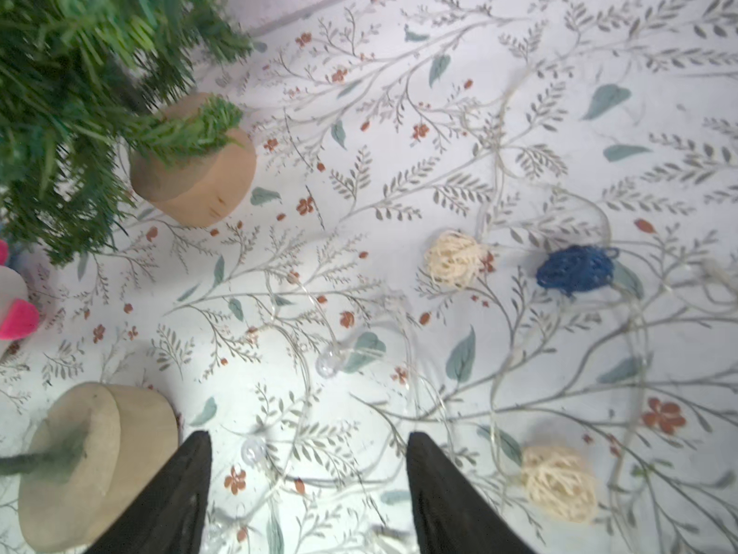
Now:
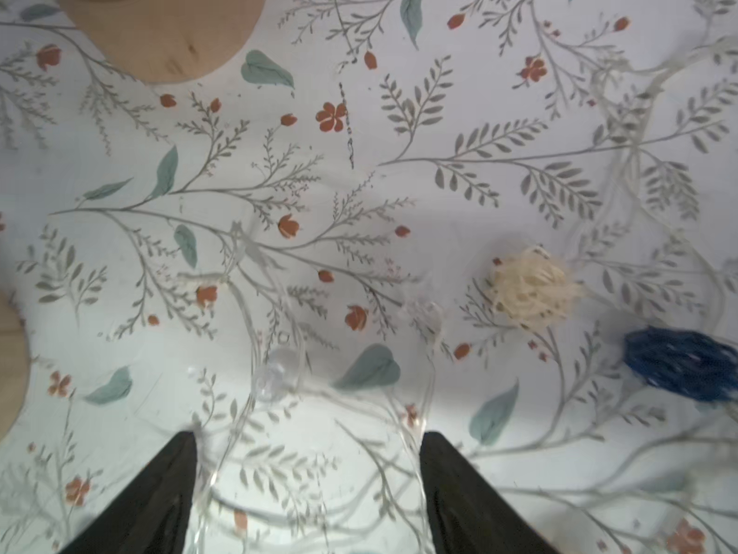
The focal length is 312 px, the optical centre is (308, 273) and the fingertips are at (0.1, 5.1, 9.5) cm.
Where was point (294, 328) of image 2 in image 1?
[308, 339]
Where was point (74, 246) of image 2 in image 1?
[174, 331]
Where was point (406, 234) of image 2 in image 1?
[366, 256]
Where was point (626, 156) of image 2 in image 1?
[500, 154]
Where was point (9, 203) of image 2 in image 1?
[139, 319]
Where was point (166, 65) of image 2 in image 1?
[210, 214]
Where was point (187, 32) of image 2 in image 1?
[216, 192]
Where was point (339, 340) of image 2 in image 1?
[339, 337]
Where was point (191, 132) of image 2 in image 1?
[229, 244]
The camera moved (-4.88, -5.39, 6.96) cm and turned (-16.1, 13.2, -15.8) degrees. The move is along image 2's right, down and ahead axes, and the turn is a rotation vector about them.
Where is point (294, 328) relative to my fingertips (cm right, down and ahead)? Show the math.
Same point in image 1: (308, 339)
Lens distortion: small
With the camera's turn undone = (308, 339) rotated by (16.1, -13.2, 15.8) degrees = (230, 239)
Disparity in y = 239 - 328 = -89 px
Pixels from centre = 239 - 273 = -34 px
Depth = (focal length * move down - pixels from centre * move ahead) / disparity = (312 * (-5.39) - (-34) * 6.96) / (-89) = (-1681.68 - (-236.64)) / (-89) = -1445.04 / (-89) = 16.2 cm
Right of the camera ~ -0.8 cm
Down from the camera ~ 2.6 cm
From the fingertips = (right, down, depth) - fingertips = (-0.8, 2.6, 16.2) - (0.1, 5.1, 9.5) = (-0.9, -2.5, 6.7) cm
Would closing now pinch that exact spot? no
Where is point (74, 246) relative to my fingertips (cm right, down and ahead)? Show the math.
Same point in image 1: (174, 331)
Lens distortion: small, but non-square pixels can throw off triangulation
Depth ~ 17.1 cm
Right of the camera = (x - centre x) * depth / focal length = (74 - 308) * 17.1 / 312 = -12.8 cm
Down from the camera = (y - centre y) * depth / focal length = (246 - 273) * 17.1 / 312 = -1.5 cm
From the fingertips = (right, down, depth) - fingertips = (-12.8, -1.5, 17.1) - (0.1, 5.1, 9.5) = (-12.9, -6.6, 7.6) cm
Would closing now pinch that exact spot? no
